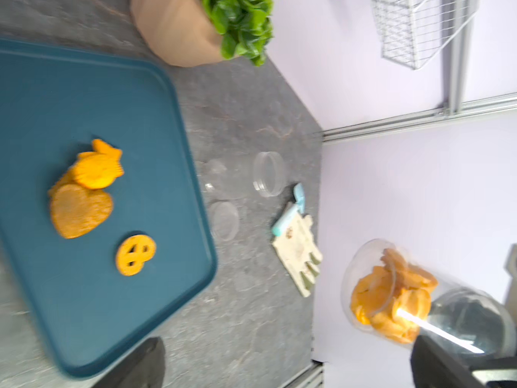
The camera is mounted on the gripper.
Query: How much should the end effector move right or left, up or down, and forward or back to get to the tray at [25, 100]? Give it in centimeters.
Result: Left by 23.1 centimeters, up by 6.3 centimeters, forward by 18.5 centimeters.
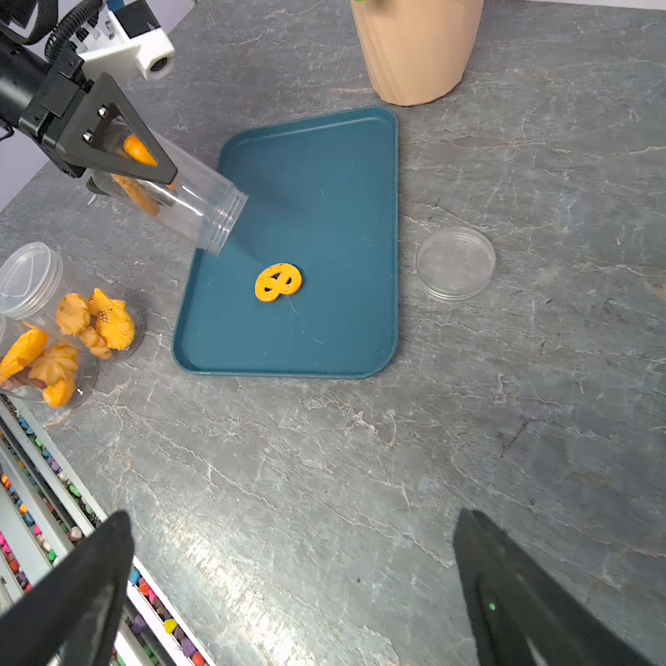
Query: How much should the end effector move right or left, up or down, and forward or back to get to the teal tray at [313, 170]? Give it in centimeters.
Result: Right by 2.1 centimeters, up by 4.3 centimeters, forward by 40.1 centimeters.
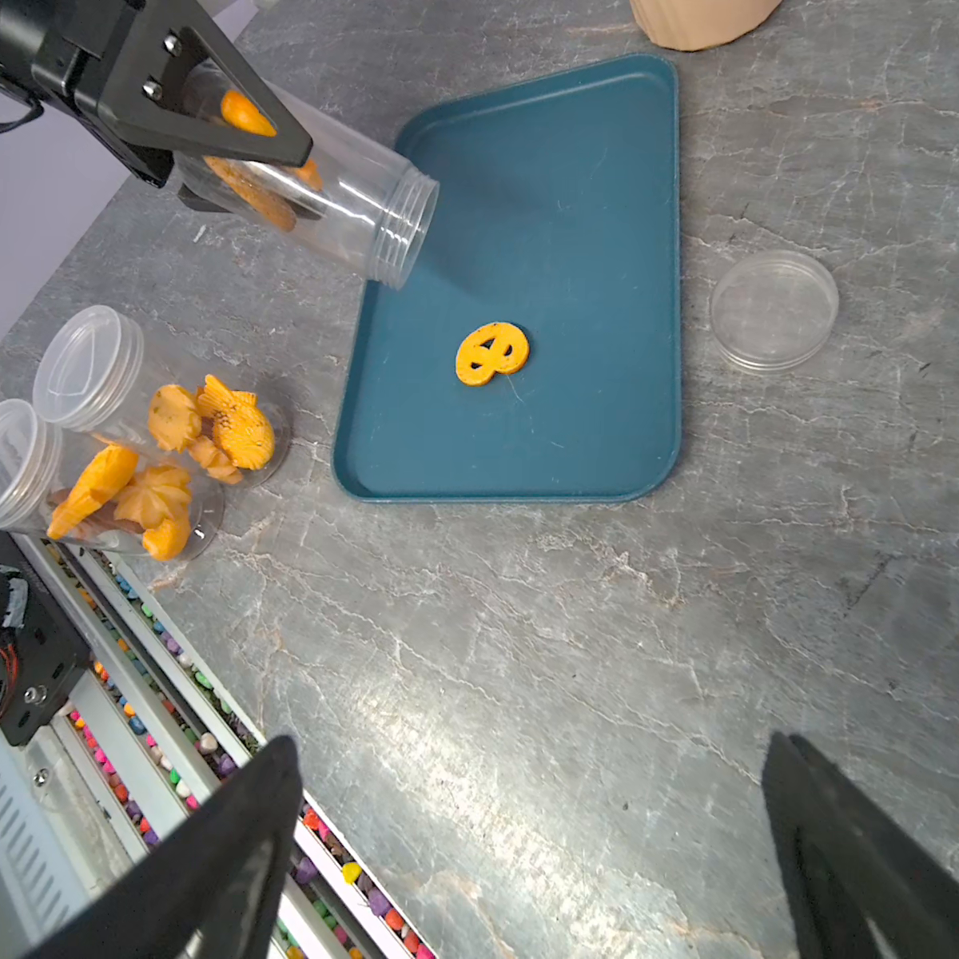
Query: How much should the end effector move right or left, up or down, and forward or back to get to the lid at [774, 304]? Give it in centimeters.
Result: Right by 13.6 centimeters, up by 2.8 centimeters, forward by 24.9 centimeters.
